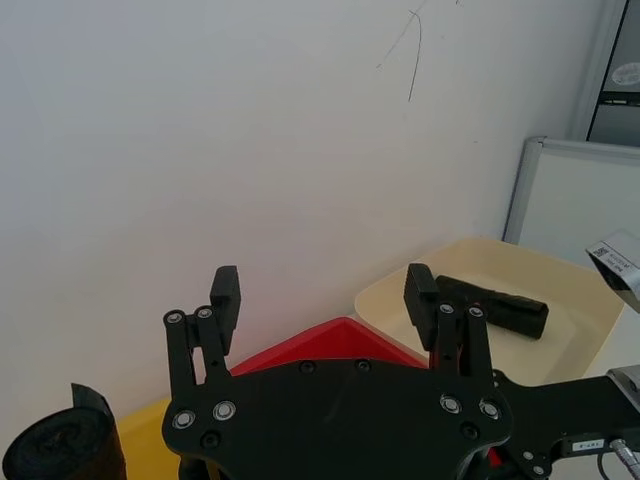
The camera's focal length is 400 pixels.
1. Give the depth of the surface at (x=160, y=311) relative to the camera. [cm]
36.8 cm
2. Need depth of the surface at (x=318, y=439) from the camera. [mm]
100 mm
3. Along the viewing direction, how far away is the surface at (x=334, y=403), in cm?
10.8 cm
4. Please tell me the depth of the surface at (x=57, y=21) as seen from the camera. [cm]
25.2 cm
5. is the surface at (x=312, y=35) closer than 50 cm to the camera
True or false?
true
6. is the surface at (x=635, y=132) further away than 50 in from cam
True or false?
false
